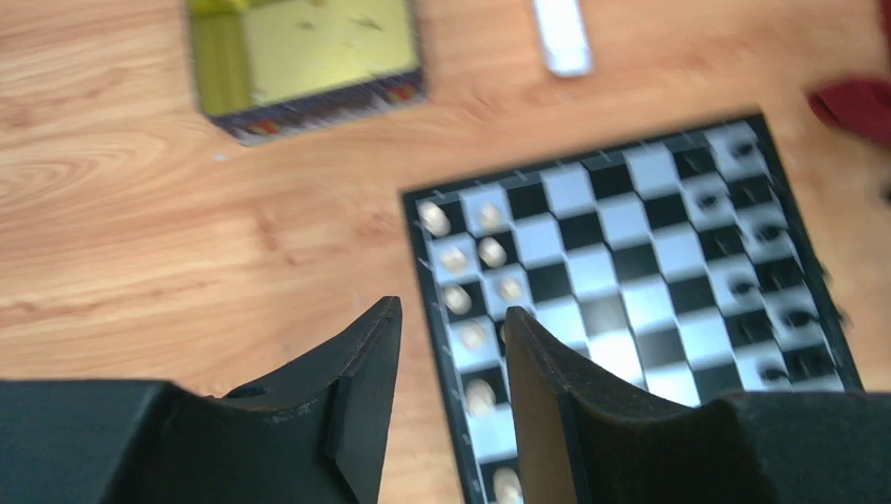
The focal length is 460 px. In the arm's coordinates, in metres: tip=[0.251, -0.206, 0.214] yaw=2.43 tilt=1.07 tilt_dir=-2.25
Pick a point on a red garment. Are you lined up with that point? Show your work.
Red garment: pixel (852, 104)
Spot straight below the gripper: (467, 331)
Offset right in the image ≈ 0.292 m
Offset up in the image ≈ 0.177 m
Image right, in the arm's axes = (cos(yaw), sin(yaw)) = (cos(2.43), sin(2.43)) = (-0.757, 0.653)
Image up, in the arm's axes = (-sin(yaw), cos(yaw)) = (-0.653, -0.757)
Move = offset right × image right + offset up × image up = 0.292 × (-0.757, 0.653) + 0.177 × (-0.653, -0.757) = (-0.337, 0.057) m
Goal = tip + move = (0.251, -0.206) + (-0.337, 0.057) = (-0.086, -0.149) m
Length of the move = √((-0.337)² + 0.057²) = 0.342 m
Lined up (within 0.02 m)? 0.342 ≥ 0.02, so no
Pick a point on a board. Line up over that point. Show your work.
Board: pixel (647, 231)
Spot straight below the gripper: (467, 331)
Offset right in the image ≈ 0.131 m
Offset up in the image ≈ 0.075 m
Image right, in the arm's axes = (cos(yaw), sin(yaw)) = (cos(2.43), sin(2.43)) = (-0.757, 0.653)
Image up, in the arm's axes = (-sin(yaw), cos(yaw)) = (-0.653, -0.757)
Move = offset right × image right + offset up × image up = 0.131 × (-0.757, 0.653) + 0.075 × (-0.653, -0.757) = (-0.148, 0.029) m
Goal = tip + move = (0.251, -0.206) + (-0.148, 0.029) = (0.103, -0.177) m
Length of the move = √((-0.148)² + 0.029²) = 0.151 m
Lined up already (within 0.02 m)? 0.151 ≥ 0.02, so no
